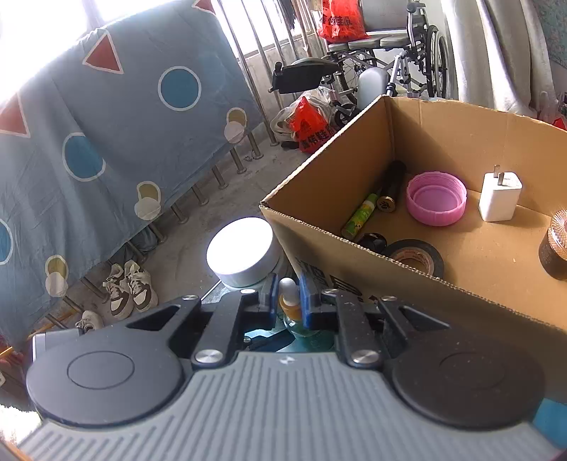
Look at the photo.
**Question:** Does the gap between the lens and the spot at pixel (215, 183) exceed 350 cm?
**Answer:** No

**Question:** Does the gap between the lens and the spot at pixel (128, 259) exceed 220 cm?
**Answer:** No

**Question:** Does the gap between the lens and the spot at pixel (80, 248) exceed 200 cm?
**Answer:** No

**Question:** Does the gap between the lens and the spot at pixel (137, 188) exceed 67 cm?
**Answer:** Yes

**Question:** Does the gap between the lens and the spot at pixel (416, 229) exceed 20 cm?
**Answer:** Yes

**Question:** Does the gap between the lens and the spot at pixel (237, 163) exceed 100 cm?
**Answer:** Yes

